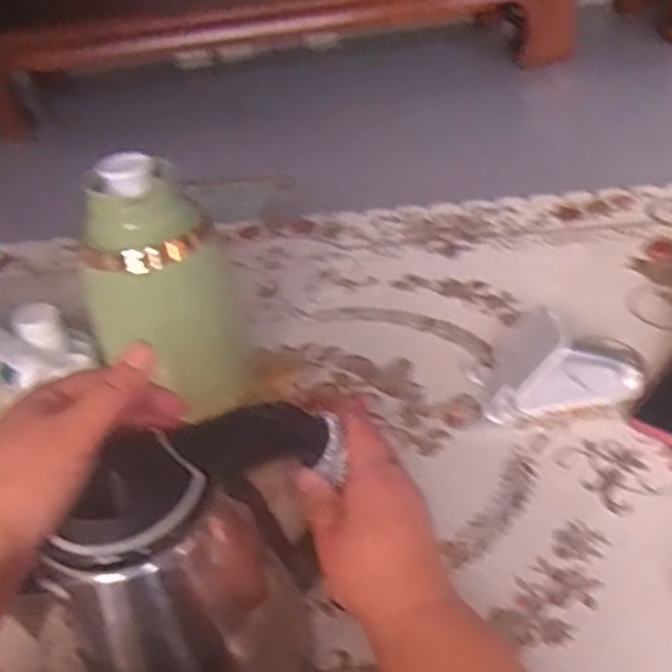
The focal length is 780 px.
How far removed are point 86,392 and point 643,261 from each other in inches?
25.75

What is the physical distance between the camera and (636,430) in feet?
2.086

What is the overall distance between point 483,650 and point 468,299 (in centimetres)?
48.7

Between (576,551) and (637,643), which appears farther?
(576,551)

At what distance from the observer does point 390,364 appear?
29.71 inches

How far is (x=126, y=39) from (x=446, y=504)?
2.387m

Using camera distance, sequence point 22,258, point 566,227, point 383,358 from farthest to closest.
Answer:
point 22,258
point 566,227
point 383,358

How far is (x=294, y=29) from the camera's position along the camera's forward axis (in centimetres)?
267.5

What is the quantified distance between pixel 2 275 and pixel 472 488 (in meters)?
0.668

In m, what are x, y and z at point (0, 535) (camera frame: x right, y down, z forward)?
(-0.152, 0.090, 0.355)

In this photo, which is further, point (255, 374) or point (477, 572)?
point (255, 374)

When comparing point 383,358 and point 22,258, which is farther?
point 22,258

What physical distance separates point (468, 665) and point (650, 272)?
1.869 ft

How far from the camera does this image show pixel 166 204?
0.622 meters

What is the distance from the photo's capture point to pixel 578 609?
52.1 centimetres

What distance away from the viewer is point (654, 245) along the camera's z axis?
870 mm

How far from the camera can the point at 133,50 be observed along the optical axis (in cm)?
261.3

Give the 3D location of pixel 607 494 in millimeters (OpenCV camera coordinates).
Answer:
(209, 122, 596)

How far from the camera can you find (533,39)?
2.715m

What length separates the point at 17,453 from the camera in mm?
371

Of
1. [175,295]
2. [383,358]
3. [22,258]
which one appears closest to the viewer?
[175,295]

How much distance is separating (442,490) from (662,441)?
0.601 feet

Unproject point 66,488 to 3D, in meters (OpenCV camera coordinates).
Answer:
(-0.128, 0.073, 0.373)
